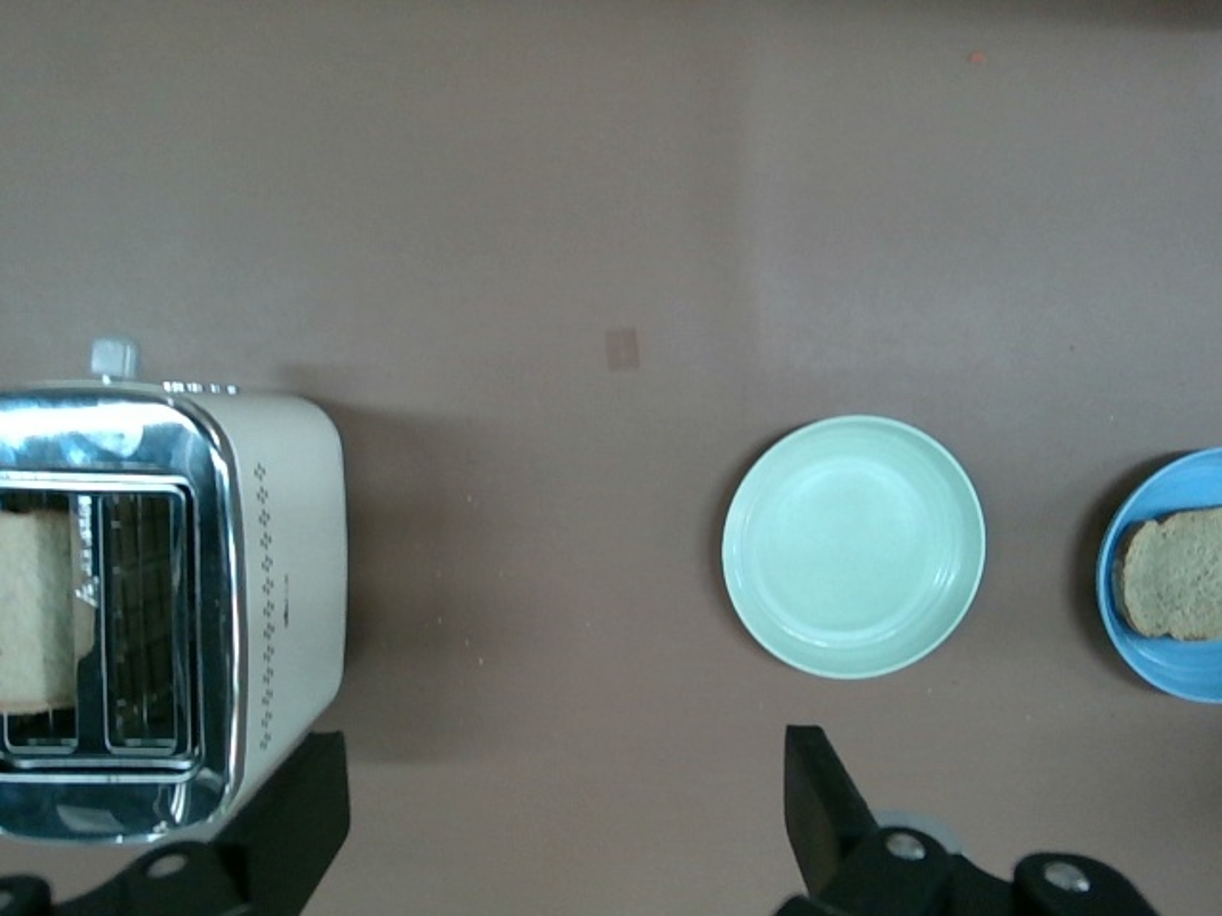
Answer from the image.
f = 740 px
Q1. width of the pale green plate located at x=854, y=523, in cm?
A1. About 19.9 cm.

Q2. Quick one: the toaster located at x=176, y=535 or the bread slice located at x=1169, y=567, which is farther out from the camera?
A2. The bread slice.

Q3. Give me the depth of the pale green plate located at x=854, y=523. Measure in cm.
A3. About 56.8 cm.

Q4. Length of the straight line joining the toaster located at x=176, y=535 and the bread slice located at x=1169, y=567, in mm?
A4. About 680 mm.

